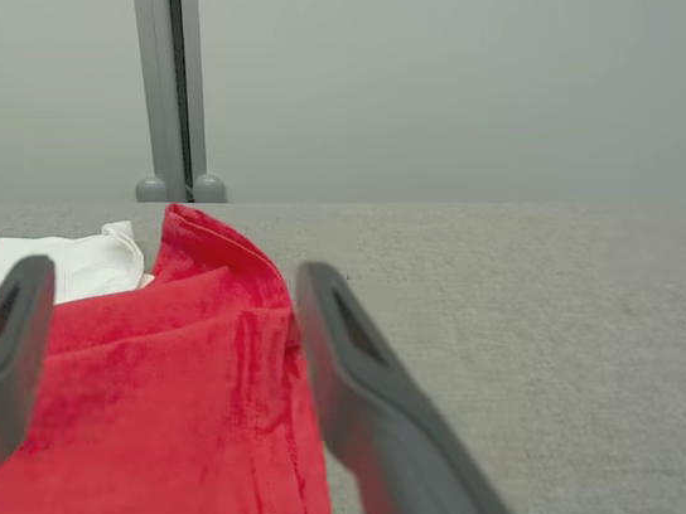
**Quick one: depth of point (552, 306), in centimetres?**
35.8

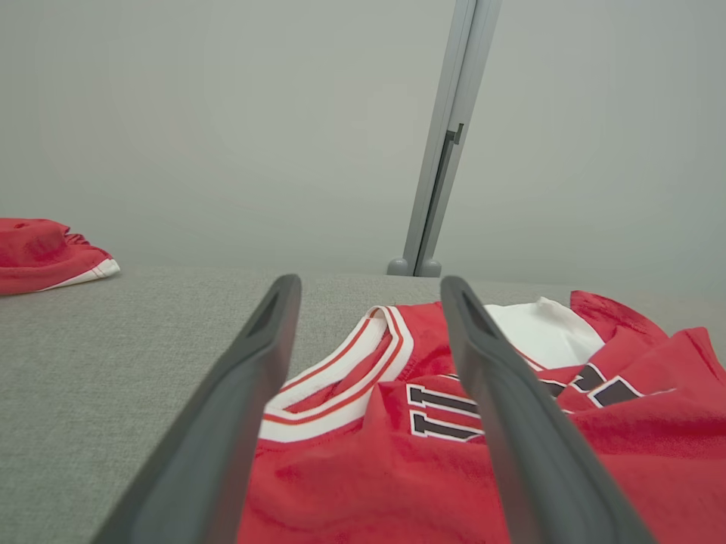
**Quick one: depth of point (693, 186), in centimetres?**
69.0

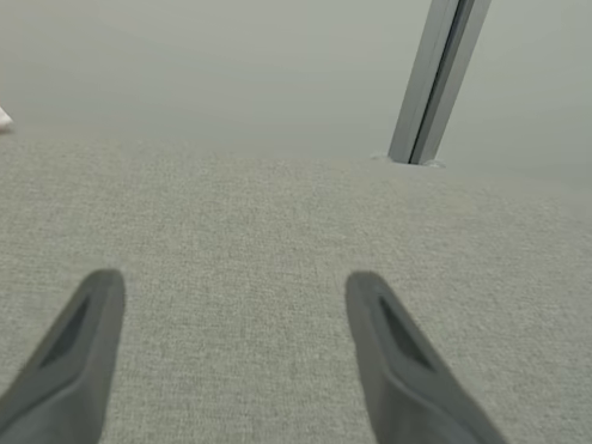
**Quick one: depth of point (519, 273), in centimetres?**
32.4

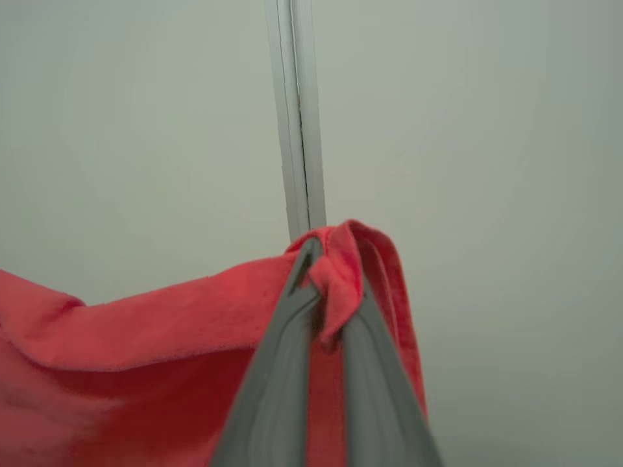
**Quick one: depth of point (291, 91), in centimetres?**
52.2

